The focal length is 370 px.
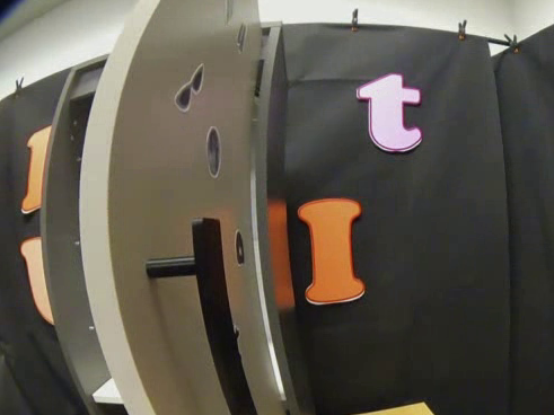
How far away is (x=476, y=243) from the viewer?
3.121ft

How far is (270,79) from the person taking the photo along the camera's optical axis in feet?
1.700

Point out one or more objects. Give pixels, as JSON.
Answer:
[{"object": "cabinet door", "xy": [160, 228]}]

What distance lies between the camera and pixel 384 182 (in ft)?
3.340

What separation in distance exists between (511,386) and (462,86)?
1183 mm

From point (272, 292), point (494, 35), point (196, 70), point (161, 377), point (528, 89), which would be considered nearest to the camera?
point (161, 377)

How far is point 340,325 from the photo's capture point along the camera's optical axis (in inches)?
38.28

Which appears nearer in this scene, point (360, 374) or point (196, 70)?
point (196, 70)

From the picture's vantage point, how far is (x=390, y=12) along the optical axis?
1231 mm

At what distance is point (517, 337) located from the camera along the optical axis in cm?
85.9

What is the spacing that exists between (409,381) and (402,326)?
207 mm

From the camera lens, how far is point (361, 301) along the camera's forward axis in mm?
973

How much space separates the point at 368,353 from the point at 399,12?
56.82 inches

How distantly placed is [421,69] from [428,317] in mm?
921

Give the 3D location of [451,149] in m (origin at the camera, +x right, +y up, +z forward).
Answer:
(0.519, 0.220, 1.012)

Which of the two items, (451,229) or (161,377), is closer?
(161,377)

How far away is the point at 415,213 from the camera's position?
3.254ft

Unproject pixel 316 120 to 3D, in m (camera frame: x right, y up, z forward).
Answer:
(0.100, 0.296, 1.064)
